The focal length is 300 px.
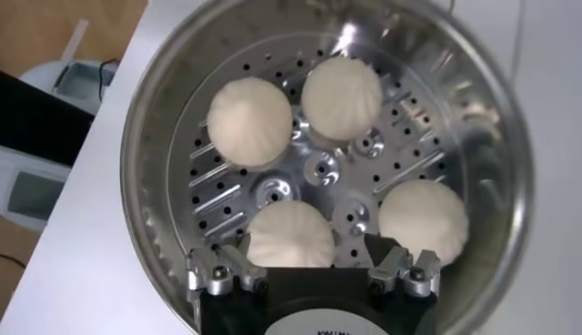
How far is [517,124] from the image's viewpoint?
0.709 feet

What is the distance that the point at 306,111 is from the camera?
0.906 feet

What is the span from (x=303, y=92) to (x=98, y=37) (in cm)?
140.0

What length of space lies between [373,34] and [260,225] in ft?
0.695

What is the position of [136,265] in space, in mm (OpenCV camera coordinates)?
(-209, 128, 392)

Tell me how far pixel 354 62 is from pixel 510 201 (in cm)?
16.3

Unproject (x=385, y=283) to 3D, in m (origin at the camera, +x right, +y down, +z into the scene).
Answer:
(0.044, 0.056, 0.145)

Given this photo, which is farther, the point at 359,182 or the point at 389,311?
the point at 359,182

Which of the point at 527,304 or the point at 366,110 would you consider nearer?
the point at 366,110

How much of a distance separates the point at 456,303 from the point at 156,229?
0.219 metres

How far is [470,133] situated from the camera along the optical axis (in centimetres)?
25.8

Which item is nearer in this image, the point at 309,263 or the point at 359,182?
the point at 309,263

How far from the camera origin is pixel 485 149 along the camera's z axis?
239 mm

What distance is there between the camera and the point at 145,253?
18.7 cm

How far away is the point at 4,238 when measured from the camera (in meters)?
1.123

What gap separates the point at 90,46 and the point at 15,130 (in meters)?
0.722

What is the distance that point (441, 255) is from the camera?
23.2 cm

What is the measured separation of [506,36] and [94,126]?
0.672 meters

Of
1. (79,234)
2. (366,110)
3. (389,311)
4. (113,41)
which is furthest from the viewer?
(113,41)

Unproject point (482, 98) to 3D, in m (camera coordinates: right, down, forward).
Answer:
(0.150, -0.056, 0.236)

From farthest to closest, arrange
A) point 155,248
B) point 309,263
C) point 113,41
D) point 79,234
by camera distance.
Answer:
point 113,41 → point 79,234 → point 309,263 → point 155,248

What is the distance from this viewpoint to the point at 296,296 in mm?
145

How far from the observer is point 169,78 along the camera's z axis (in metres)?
0.234
